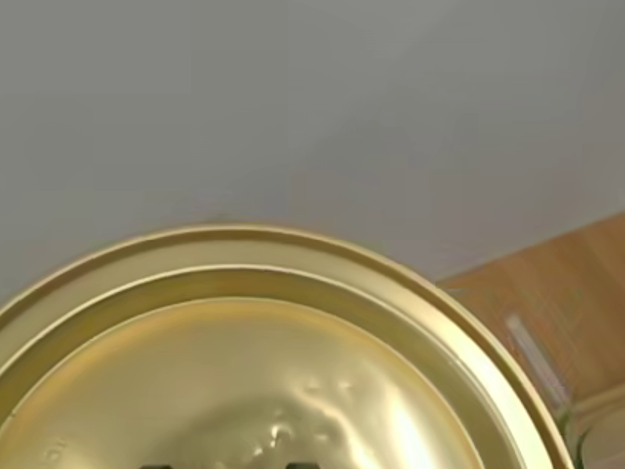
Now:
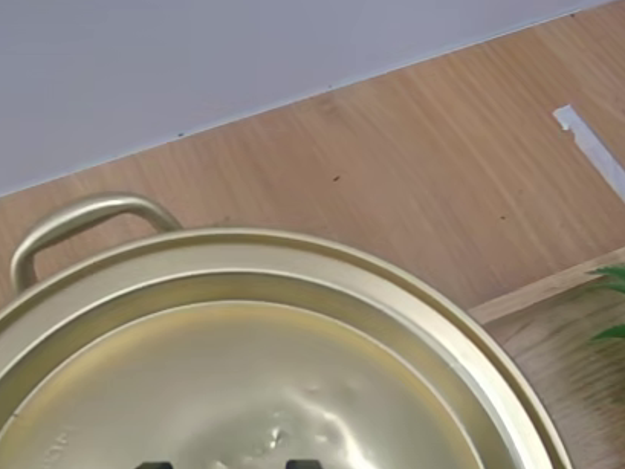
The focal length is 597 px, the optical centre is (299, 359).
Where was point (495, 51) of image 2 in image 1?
[472, 277]
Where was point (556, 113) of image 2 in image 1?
[507, 322]
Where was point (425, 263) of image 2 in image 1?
hidden
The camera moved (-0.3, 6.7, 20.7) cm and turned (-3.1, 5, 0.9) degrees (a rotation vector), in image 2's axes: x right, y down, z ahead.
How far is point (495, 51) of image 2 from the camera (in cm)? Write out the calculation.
Match in image 1: (472, 277)
Lens distortion: small
With the camera's turn undone = (472, 277) rotated by (3.1, -5, -0.9) degrees = (417, 244)
Parallax in y = 244 - 51 = 193 px
Pixels from centre = 244 - 359 = -115 px
Depth = (focal length * move down - pixels from centre * move ahead) / parallax = (597 * 6.7 - (-115) * 20.7) / 193 = (3999.9 - (-2380.5)) / 193 = 6380.4 / 193 = 33.1 cm
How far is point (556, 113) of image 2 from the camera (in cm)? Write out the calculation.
Match in image 1: (507, 322)
Lens distortion: small
With the camera's turn undone = (507, 322) rotated by (3.1, -5, -0.9) degrees = (450, 288)
Parallax in y = 288 - 113 = 175 px
Pixels from centre = 288 - 359 = -71 px
Depth = (focal length * move down - pixels from centre * move ahead) / parallax = (597 * 6.7 - (-71) * 20.7) / 175 = (3999.9 - (-1469.7)) / 175 = 5469.6 / 175 = 31.3 cm
